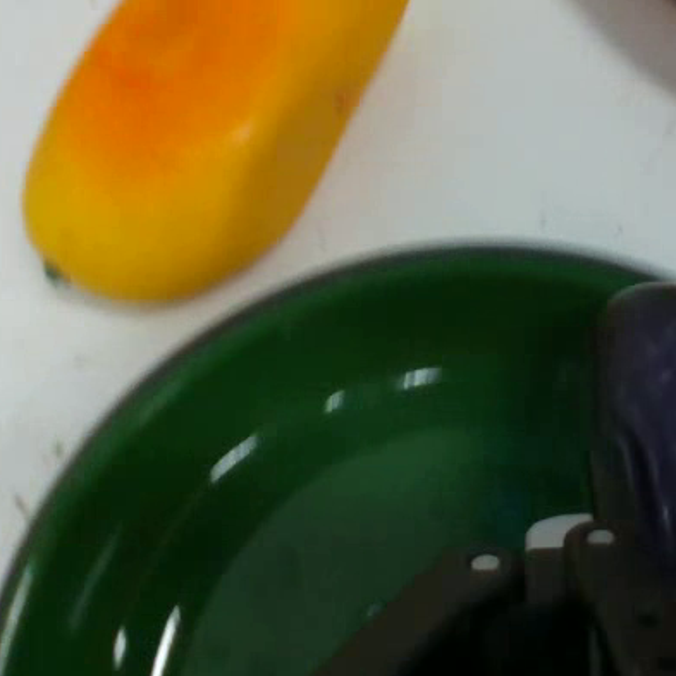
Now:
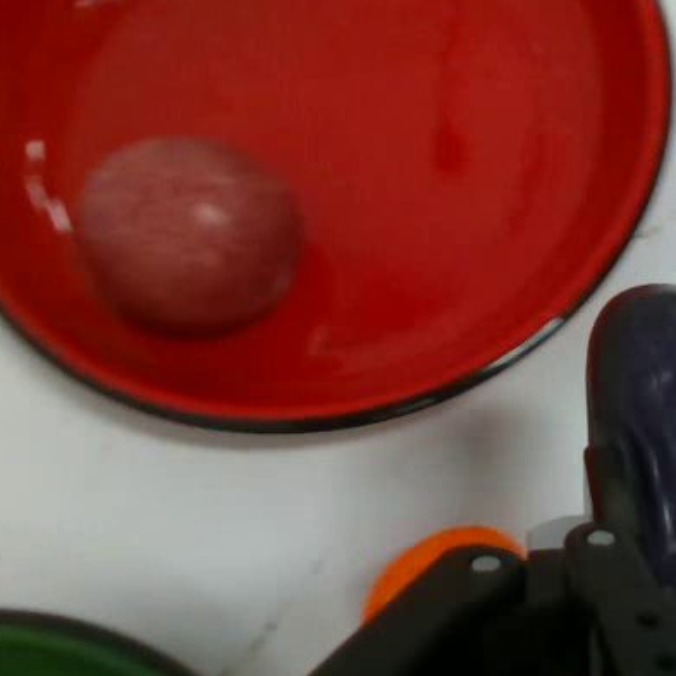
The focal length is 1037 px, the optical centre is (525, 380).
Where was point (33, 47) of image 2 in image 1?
out of view
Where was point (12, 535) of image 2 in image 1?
[550, 211]
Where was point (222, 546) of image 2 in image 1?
out of view
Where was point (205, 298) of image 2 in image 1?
out of view
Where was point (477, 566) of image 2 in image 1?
on the gripper
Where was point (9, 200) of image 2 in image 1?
out of view
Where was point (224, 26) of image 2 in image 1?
out of view
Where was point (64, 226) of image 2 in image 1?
out of view
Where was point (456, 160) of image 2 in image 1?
out of view
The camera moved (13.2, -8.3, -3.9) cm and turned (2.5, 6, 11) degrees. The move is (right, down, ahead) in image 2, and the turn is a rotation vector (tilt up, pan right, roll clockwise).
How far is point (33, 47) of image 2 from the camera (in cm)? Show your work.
In image 1: out of view, so can't triangulate
Depth by eye ≈ 37.2 cm
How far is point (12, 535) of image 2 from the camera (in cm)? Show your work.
In image 1: (550, 211)
Lens distortion: too large to triangulate
Depth by eye ≈ 33.7 cm
